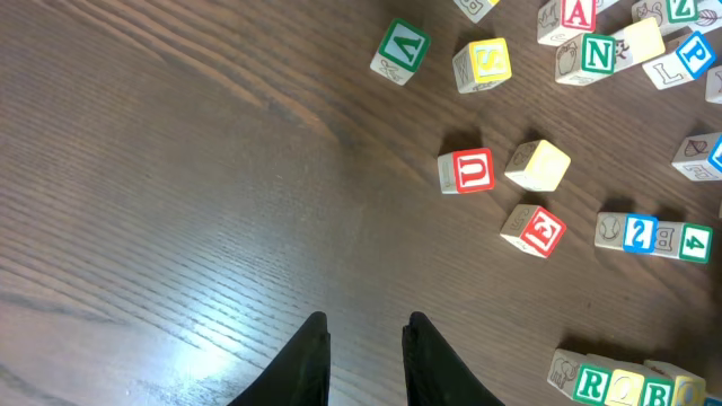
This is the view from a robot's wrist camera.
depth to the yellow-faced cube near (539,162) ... 10.8 inches
